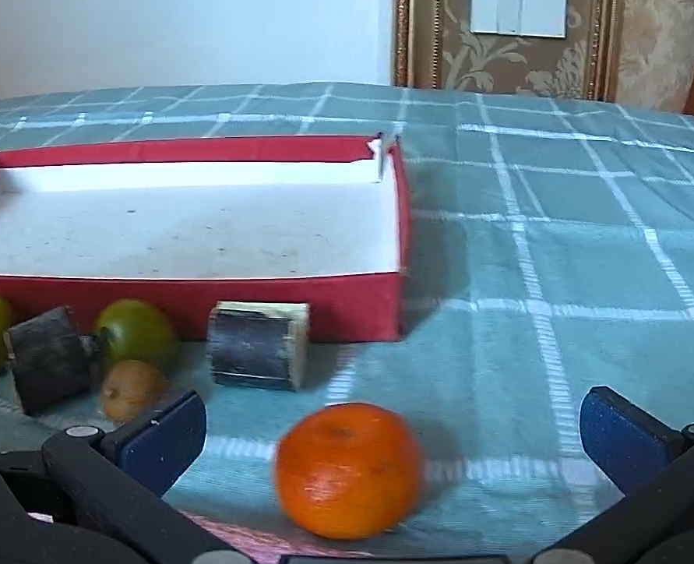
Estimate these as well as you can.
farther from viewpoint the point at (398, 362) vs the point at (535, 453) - the point at (398, 362)
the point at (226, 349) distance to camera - 21cm
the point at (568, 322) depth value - 27cm
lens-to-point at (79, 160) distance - 40cm
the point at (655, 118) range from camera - 62cm
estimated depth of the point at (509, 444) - 20cm
